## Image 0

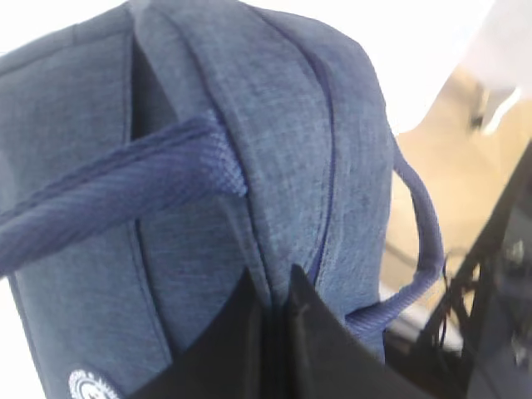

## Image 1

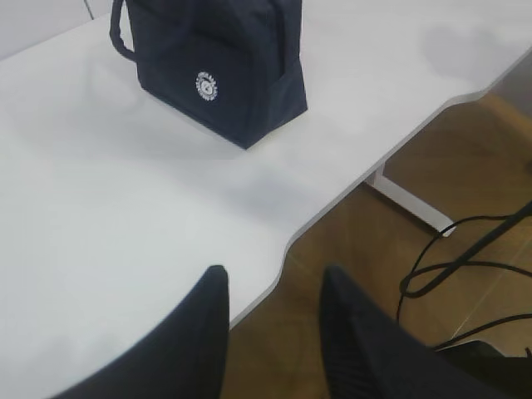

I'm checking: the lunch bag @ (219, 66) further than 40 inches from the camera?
no
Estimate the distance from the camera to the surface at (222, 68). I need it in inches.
17.7
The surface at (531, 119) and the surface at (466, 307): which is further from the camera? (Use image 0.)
surface at (531, 119)
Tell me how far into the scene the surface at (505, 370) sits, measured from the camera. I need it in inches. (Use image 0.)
19.5
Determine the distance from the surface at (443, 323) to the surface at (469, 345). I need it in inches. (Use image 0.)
1.8
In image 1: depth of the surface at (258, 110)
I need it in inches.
18.7
